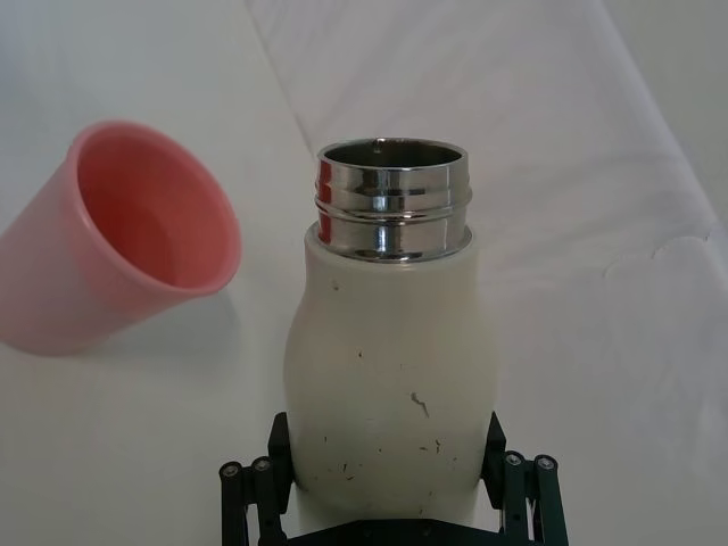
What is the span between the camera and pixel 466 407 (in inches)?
5.06

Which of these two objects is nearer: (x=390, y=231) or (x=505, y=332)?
(x=390, y=231)

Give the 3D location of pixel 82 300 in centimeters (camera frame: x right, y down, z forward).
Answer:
(-9.6, 0.7, 15.0)

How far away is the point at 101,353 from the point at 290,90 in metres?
0.39

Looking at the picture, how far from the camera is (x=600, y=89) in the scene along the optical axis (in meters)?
0.37

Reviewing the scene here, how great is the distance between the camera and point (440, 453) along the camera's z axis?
13.0 cm

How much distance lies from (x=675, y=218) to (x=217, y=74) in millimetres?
410

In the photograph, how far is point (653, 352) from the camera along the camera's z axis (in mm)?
366

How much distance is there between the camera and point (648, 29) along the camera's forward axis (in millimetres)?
362

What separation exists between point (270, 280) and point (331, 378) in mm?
227

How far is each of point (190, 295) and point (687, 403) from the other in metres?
0.39

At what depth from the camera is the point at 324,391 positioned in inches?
4.93

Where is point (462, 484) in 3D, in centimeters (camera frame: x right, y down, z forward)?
(3.0, 6.4, 14.0)

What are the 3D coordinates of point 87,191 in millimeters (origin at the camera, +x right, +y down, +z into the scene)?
(-109, -35, 173)

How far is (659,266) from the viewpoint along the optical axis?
0.36m

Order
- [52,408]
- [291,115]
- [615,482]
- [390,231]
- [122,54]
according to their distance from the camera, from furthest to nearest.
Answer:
[291,115]
[615,482]
[122,54]
[52,408]
[390,231]

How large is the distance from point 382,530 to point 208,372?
0.515ft

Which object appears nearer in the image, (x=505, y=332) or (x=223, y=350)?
(x=223, y=350)

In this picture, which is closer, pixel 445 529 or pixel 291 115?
pixel 445 529

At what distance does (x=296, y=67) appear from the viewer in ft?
1.62

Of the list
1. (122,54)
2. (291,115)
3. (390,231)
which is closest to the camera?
(390,231)

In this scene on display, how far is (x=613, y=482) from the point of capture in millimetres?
388

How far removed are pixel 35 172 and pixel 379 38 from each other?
1.136ft
